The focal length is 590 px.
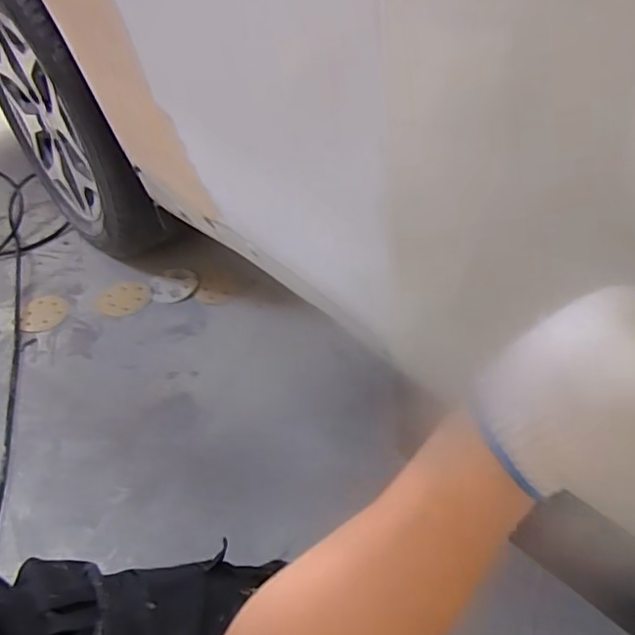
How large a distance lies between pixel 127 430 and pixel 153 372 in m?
0.15

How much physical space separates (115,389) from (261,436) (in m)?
0.33

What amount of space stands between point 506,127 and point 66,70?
957 mm

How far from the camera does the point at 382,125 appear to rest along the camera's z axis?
0.54 meters

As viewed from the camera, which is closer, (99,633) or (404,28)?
(404,28)

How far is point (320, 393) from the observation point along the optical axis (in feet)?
3.94

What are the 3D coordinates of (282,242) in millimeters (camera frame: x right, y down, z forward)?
(-43, -91, 715)

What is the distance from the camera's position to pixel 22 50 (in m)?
1.25

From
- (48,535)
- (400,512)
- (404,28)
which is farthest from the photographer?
(48,535)

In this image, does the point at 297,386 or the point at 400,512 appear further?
the point at 297,386

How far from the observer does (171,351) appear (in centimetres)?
128.0

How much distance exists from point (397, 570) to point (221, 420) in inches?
35.54

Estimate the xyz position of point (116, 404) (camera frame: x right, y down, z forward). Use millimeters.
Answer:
(-405, 176, 1183)

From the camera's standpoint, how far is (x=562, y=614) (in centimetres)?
75.2

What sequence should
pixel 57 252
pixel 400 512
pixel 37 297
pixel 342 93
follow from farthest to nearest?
pixel 57 252, pixel 37 297, pixel 342 93, pixel 400 512

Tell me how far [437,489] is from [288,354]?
97.5 centimetres

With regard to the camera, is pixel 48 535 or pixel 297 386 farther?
pixel 297 386

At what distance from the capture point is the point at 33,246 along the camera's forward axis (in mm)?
1662

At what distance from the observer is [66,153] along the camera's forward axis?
1429mm

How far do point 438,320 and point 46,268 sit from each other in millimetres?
1324

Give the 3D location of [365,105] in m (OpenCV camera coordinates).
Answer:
(0.043, -0.191, 0.534)

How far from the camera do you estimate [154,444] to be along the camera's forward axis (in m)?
1.11

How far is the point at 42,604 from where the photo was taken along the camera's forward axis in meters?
0.58
